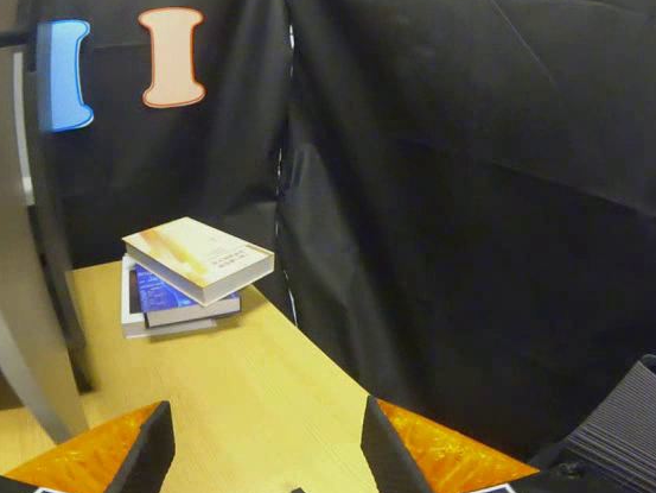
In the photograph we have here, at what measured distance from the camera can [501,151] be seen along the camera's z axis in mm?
614

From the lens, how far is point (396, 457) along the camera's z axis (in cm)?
10.2

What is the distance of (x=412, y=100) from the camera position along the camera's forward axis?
723mm

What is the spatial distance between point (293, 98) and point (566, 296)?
0.889 metres

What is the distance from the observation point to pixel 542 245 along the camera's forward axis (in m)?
0.600

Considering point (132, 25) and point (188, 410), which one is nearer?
point (188, 410)

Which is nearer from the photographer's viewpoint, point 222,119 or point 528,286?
point 528,286

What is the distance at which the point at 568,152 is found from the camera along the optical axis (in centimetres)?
52.1

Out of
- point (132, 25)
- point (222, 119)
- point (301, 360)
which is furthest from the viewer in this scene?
point (222, 119)

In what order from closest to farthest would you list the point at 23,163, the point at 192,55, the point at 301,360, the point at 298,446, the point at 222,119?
the point at 23,163, the point at 298,446, the point at 301,360, the point at 192,55, the point at 222,119

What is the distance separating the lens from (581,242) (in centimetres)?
54.3

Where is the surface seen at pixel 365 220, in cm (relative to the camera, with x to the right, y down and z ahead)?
(9.6, -7.4, 94.4)

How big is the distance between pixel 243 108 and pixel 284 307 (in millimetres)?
681

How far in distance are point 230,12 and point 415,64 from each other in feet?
1.847

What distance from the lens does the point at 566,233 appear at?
1.841ft

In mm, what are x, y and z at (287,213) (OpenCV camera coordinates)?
(-115, -110, 1092)

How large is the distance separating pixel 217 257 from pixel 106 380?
319 millimetres

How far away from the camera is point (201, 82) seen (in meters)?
0.875

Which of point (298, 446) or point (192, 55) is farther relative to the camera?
point (192, 55)

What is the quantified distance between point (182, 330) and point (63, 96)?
61.9cm

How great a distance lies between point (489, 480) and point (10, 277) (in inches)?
9.74

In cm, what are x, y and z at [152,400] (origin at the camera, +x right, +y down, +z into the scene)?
(-24.1, 25.1, 45.4)

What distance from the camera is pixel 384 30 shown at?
0.702 meters
